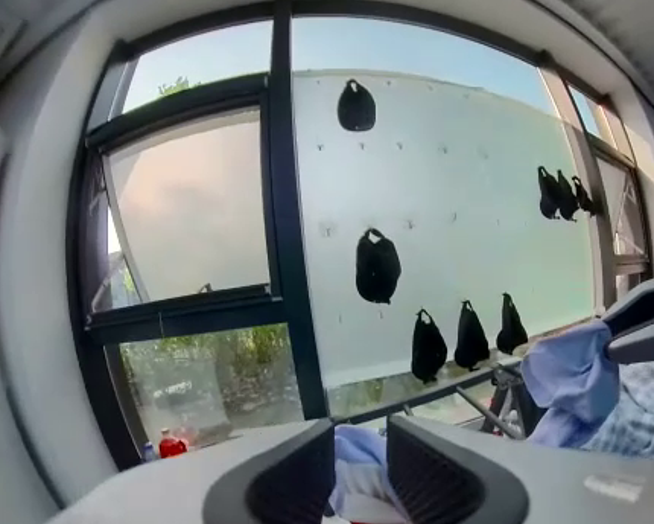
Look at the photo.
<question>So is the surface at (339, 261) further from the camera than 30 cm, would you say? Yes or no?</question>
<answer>yes</answer>
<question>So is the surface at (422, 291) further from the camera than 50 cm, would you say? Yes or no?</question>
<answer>yes</answer>
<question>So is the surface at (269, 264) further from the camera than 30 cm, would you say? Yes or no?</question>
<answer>yes</answer>
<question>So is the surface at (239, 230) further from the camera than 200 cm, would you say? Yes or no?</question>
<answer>no</answer>
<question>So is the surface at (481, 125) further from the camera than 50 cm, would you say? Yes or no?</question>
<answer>yes</answer>
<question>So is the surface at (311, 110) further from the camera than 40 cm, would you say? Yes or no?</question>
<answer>yes</answer>
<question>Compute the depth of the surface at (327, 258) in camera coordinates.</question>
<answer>78.6 cm</answer>
